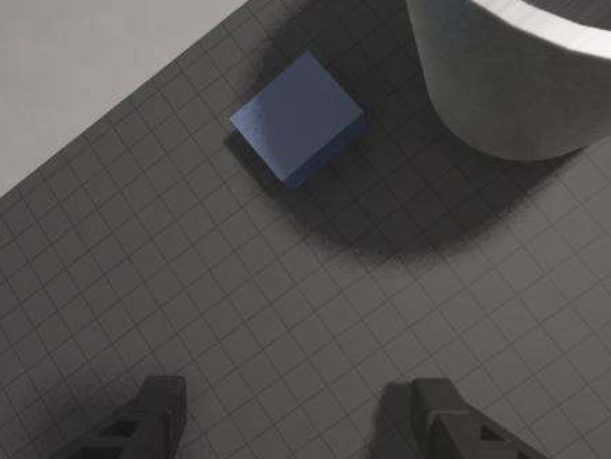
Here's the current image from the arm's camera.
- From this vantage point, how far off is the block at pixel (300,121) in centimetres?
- The distance between the lens and the block at pixel (300,121) is 15.5 centimetres.
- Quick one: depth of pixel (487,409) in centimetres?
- The photo places pixel (487,409) at a depth of 15.2 centimetres.
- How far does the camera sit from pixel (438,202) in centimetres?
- The depth at pixel (438,202) is 16.1 centimetres.
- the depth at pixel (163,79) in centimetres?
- Pixel (163,79) has a depth from the camera of 18.0 centimetres.
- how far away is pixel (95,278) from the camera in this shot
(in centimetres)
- By my estimate, pixel (95,278) is 17.6 centimetres from the camera.
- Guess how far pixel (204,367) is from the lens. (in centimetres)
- In this image, the depth of pixel (204,367) is roughly 16.6 centimetres.
